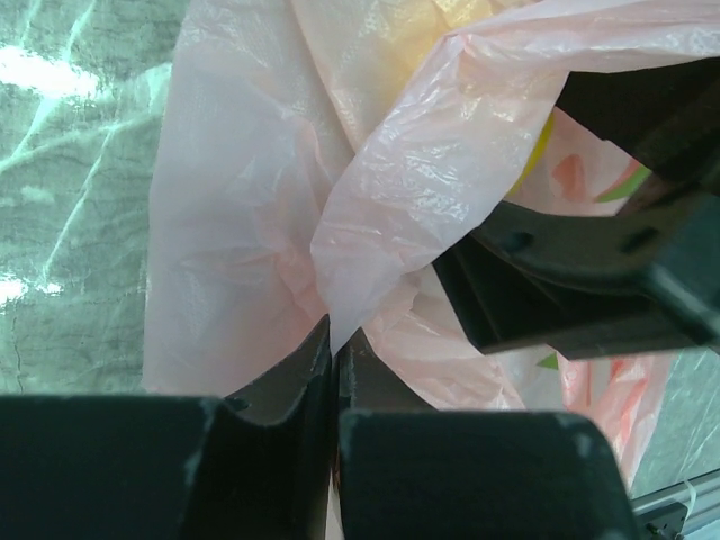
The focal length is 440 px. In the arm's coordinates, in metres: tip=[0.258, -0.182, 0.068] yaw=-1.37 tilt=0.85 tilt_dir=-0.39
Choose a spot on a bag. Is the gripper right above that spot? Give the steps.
Bag: pixel (281, 89)
Spot straight below the gripper: (287, 294)
Error right in the image: about 0.000 m
Error up in the image: about 0.083 m
Image right, in the arm's axes = (cos(yaw), sin(yaw)) = (cos(-1.37), sin(-1.37)) = (0.199, -0.980)
Image up, in the arm's axes = (-sin(yaw), cos(yaw)) = (0.980, 0.199)
Move = error right * image right + error up * image up = 0.000 * (0.199, -0.980) + 0.083 * (0.980, 0.199) = (0.081, 0.017) m
Goal = tip + move = (0.258, -0.182) + (0.081, 0.017) = (0.339, -0.165) m
Distance to move = sqrt(0.081^2 + 0.017^2) = 0.083 m
Lined up (within 0.02 m)? 0.083 >= 0.02, so no
